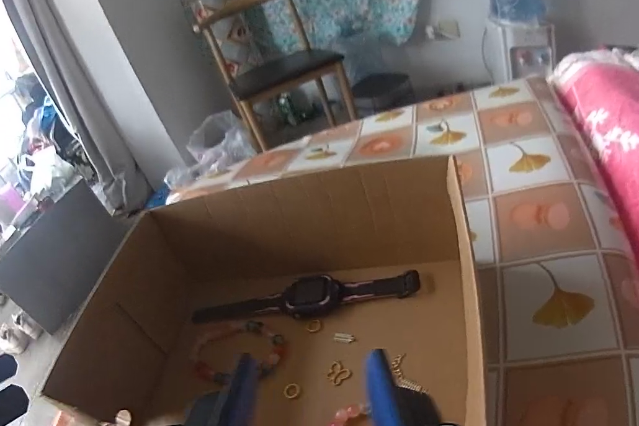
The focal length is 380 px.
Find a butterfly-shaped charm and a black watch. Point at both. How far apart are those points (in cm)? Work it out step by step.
Butterfly-shaped charm: pixel (338, 372), depth ≈ 29.2 cm
Black watch: pixel (303, 297), depth ≈ 34.1 cm
Gap across the image ≈ 6.3 cm
Depth gap = 34.1 - 29.2 = 4.9 cm
Distance = √(gap across the image² + depth gap²) = √(6.3² + 4.9²) = 8.0 cm
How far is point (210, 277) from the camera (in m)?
0.413
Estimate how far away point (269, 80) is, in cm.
115.7
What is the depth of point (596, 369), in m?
0.208
